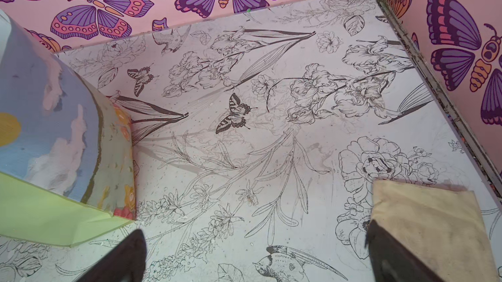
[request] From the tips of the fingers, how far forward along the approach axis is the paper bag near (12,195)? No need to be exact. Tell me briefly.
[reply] Close to 0.11 meters.
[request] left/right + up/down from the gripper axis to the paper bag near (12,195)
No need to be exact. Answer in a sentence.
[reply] The gripper should go 0.25 meters left and 0.08 meters down.
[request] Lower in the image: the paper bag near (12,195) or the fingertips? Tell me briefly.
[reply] The fingertips are lower in the image.
